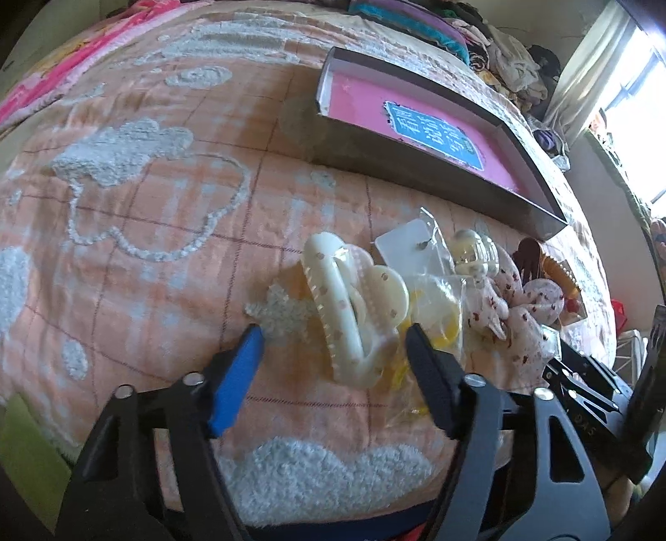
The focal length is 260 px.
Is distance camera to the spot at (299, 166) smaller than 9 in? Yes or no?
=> Yes.
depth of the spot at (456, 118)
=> 30.9 cm, roughly.
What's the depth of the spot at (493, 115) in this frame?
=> Around 30.5 cm.
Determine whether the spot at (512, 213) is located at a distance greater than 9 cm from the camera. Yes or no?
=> Yes.
